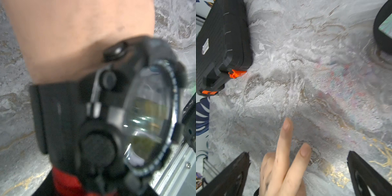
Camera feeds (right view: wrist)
The along-axis distance from the fingertips to the shut black tool case at <222, 44> works out to 0.309 meters.
In the gripper's frame, the shut black tool case at <222, 44>'s up/down displacement from the approach line is 0.070 meters up.
Compared with the jaws, the shut black tool case at <222, 44> is off to the left.
